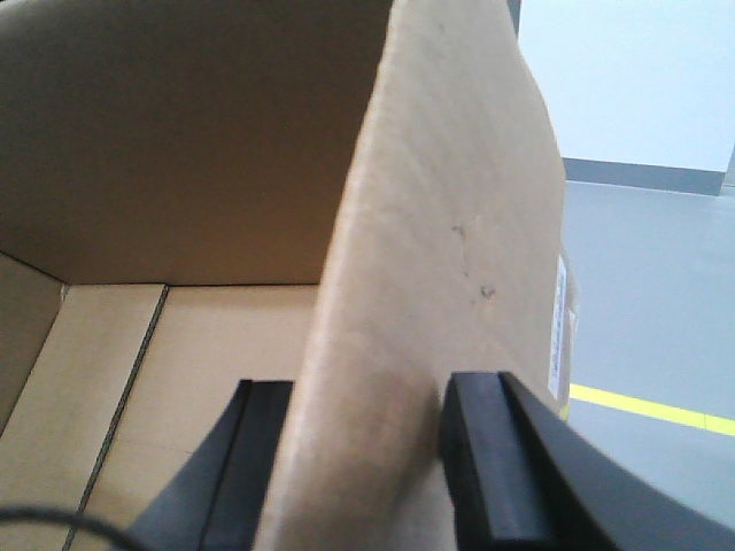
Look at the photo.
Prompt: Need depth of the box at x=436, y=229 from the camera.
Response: about 11.9 centimetres

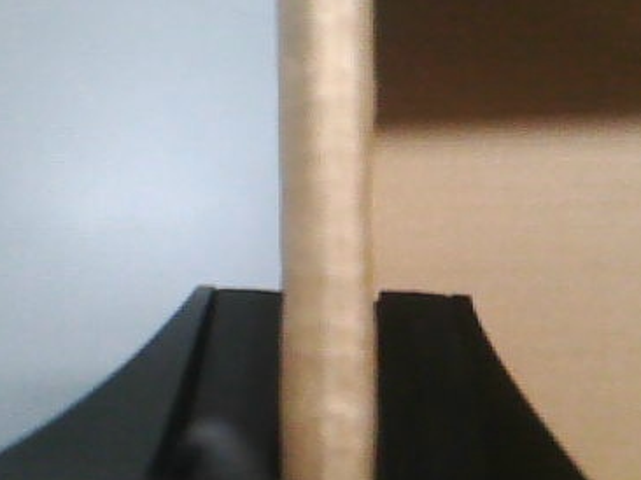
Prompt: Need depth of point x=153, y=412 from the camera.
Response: about 8.4 centimetres

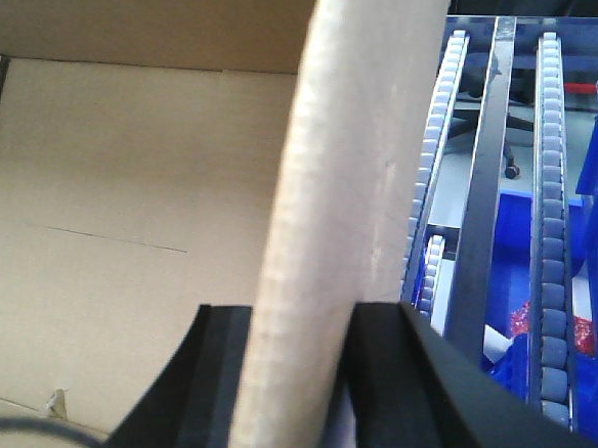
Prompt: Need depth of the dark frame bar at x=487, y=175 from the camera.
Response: about 66.9 centimetres

